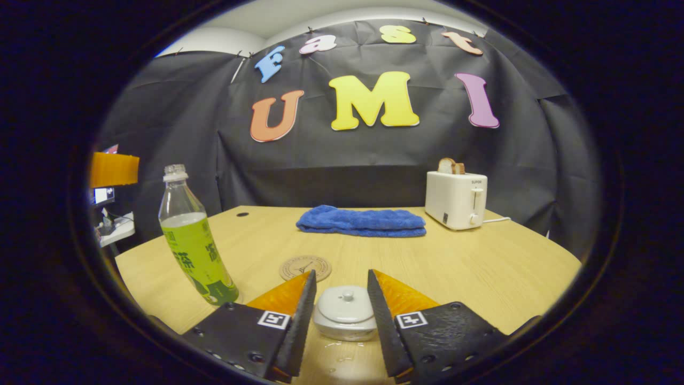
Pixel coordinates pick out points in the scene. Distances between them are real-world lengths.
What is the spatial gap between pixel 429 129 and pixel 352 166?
1.116 feet

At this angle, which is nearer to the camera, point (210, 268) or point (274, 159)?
point (210, 268)

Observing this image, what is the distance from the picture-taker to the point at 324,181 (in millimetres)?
670

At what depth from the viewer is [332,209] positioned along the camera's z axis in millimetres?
575

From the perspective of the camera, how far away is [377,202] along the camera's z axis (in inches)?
25.51

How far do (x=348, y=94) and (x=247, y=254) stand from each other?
0.73 metres

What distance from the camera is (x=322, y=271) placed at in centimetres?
26.2

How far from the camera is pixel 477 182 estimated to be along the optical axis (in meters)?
0.33

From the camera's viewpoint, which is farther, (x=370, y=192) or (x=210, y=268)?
(x=370, y=192)

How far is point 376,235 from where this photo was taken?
0.41 metres

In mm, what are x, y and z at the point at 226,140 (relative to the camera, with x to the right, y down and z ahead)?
(-647, -351, 738)

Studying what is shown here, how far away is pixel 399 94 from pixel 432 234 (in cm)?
58.8

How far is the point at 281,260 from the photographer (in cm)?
30.1

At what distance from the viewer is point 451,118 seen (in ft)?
1.60

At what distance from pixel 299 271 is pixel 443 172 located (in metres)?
0.49

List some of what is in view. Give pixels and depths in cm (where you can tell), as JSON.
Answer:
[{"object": "small white teapot", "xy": [344, 329]}, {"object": "bottle", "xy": [195, 241]}, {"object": "round coaster", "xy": [305, 267], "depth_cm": 27.7}, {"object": "white toaster", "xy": [456, 198], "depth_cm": 36.2}, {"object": "folded blue towel", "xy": [362, 221], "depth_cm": 43.4}]

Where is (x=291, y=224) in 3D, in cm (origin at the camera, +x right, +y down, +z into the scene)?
(-16.4, 10.2, 51.5)

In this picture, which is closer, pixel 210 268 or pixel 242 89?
pixel 210 268
